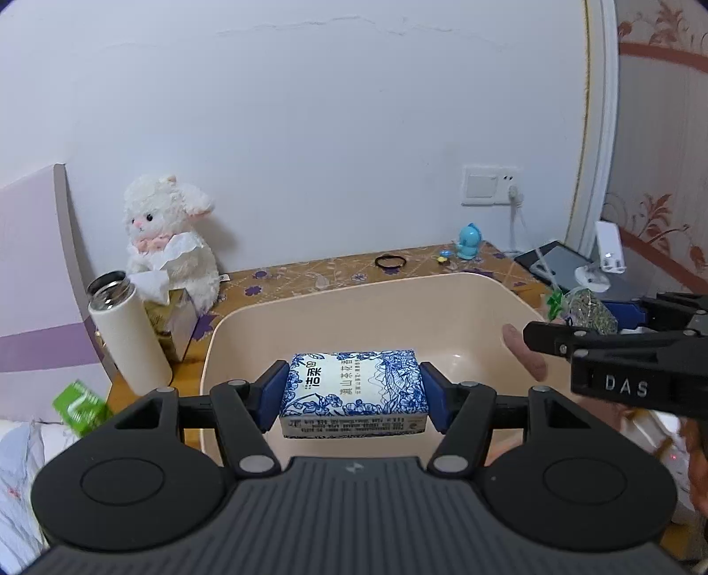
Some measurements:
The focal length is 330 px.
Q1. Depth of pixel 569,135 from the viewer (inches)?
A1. About 25.5 in from the camera.

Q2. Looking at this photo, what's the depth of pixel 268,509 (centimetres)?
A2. The depth is 4.6 cm.

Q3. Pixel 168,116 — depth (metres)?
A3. About 0.421 m.

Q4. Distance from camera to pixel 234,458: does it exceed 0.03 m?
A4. yes

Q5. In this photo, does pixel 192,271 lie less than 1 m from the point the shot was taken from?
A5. yes

